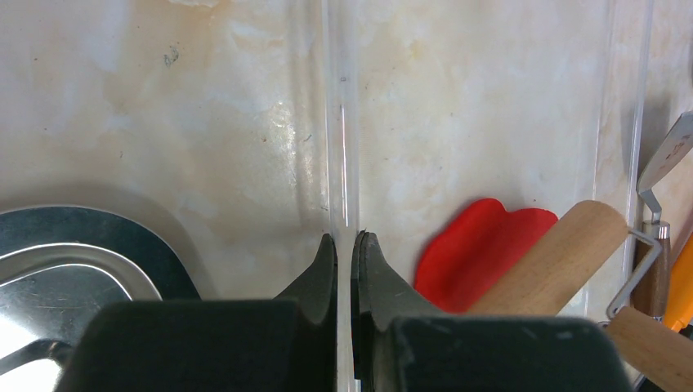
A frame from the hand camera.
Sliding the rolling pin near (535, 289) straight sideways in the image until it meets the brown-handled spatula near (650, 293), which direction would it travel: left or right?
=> right
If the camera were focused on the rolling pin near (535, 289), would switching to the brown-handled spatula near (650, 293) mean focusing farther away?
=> yes
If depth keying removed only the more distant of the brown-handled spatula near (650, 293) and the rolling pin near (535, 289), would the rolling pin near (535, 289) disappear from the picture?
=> no
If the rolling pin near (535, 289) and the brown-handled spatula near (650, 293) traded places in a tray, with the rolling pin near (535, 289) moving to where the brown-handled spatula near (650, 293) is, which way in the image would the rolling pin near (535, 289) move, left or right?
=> right
